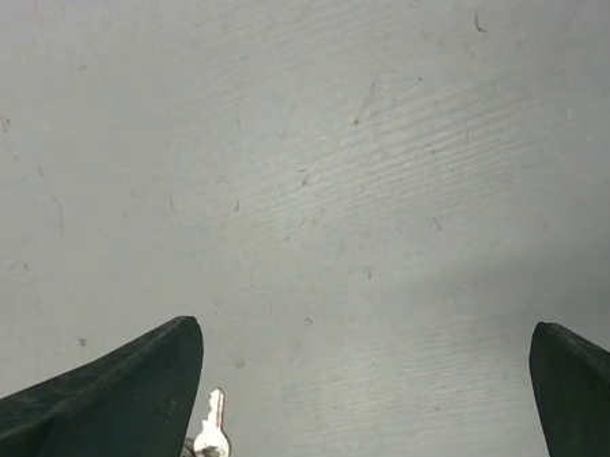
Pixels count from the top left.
**Question:** does the key at (209, 444) fall within 20 inches of gripper tips
Answer yes or no.
**Answer:** yes

